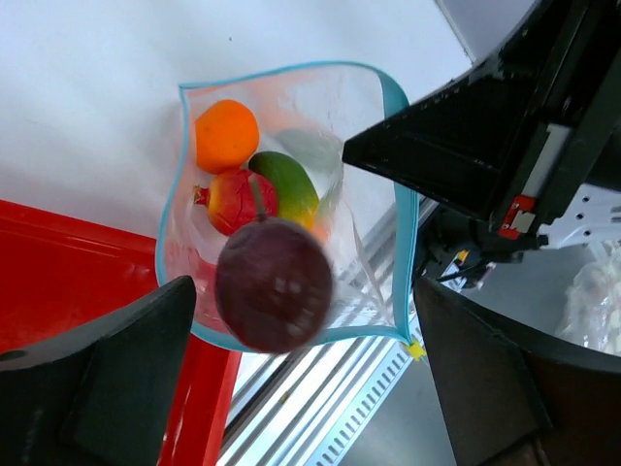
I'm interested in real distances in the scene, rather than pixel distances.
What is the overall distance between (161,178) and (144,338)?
1.026 ft

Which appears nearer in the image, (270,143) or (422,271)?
(270,143)

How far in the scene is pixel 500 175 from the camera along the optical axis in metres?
0.169

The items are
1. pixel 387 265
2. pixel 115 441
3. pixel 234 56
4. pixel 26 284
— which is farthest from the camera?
pixel 387 265

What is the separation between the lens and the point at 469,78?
0.160m

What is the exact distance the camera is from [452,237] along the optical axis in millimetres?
515

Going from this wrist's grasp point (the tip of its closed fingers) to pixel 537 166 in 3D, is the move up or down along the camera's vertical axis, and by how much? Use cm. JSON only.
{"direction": "up", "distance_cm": 4.7}

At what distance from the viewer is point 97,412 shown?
0.263 ft

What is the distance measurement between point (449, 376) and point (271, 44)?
1.424 ft

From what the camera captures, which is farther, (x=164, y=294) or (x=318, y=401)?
(x=318, y=401)

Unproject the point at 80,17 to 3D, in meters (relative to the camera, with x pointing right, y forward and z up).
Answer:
(-0.220, 0.355, 0.207)

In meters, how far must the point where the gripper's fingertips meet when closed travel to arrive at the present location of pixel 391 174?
0.084

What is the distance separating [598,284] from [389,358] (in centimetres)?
42.3

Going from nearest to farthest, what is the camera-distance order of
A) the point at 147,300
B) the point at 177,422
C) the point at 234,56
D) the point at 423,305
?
the point at 147,300 → the point at 423,305 → the point at 177,422 → the point at 234,56

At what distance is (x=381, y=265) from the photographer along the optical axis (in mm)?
501

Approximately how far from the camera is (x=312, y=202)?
0.403 meters

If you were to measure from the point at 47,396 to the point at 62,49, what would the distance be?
0.394 metres

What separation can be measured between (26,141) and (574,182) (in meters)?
0.407

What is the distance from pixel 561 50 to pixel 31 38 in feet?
1.355

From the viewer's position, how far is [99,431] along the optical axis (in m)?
0.081

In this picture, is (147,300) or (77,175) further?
(77,175)

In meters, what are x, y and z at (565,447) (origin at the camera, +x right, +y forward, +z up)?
(0.045, 0.066, -0.037)

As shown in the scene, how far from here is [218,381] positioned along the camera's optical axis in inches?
13.04

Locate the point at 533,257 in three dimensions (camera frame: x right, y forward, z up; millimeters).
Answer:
(376, 638, -36)

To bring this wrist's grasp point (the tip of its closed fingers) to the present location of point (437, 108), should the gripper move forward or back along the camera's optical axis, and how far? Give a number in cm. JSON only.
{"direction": "forward", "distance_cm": 2.2}

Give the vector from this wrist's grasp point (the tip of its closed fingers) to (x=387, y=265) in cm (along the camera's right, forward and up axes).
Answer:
(10.3, 35.5, -1.9)

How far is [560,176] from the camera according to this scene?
145 millimetres
